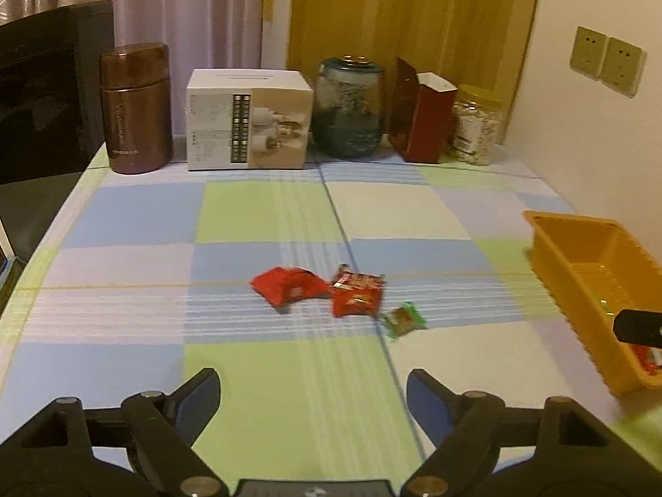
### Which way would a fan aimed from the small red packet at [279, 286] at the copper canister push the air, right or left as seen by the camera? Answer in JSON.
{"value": "left"}

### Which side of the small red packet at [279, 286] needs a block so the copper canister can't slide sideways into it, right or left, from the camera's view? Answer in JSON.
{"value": "left"}

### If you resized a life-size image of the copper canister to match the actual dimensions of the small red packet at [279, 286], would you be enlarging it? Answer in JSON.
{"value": "no"}

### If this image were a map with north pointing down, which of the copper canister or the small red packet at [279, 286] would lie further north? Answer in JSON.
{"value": "the small red packet"}

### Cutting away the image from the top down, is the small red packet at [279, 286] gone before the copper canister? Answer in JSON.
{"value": "no"}

